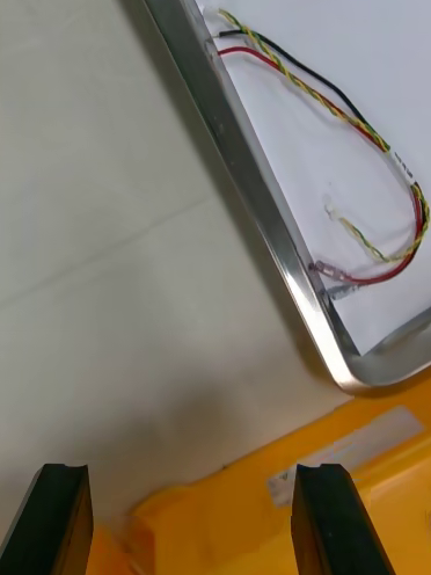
Tell me how far into the scene pixel column 154, row 182 sits, measured from the camera.
a. 210 mm
b. 381 mm
Answer: a
From where this photo was taken, how far away is pixel column 36, row 4?
a. 101 mm
b. 168 mm
c. 61 mm
Answer: b
Identify whichever of pixel column 238, row 334 and pixel column 57, row 174 lies farther from the camera.
a. pixel column 57, row 174
b. pixel column 238, row 334
Answer: b
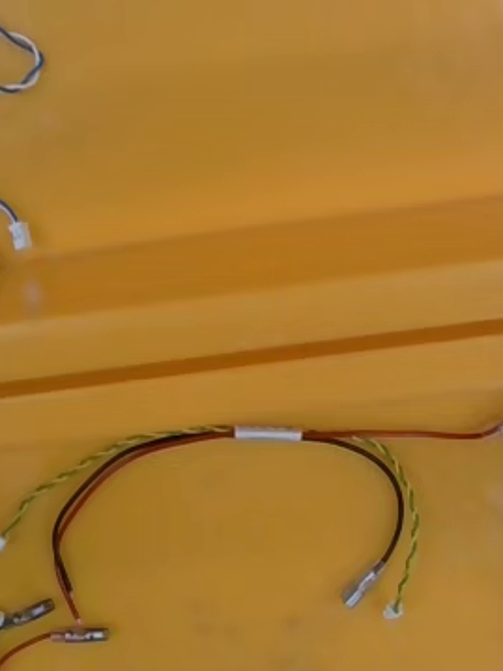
Tell me how far into the scene pixel column 414, row 363 sits, measured from the camera.
a. 266 mm
b. 187 mm
Answer: b
From where this photo was taken, how far away is pixel column 58, row 309?
a. 190 mm
b. 304 mm
Answer: a
Identify whichever of pixel column 277, row 599 and pixel column 279, row 367 lies farther from the camera.
a. pixel column 277, row 599
b. pixel column 279, row 367
Answer: a
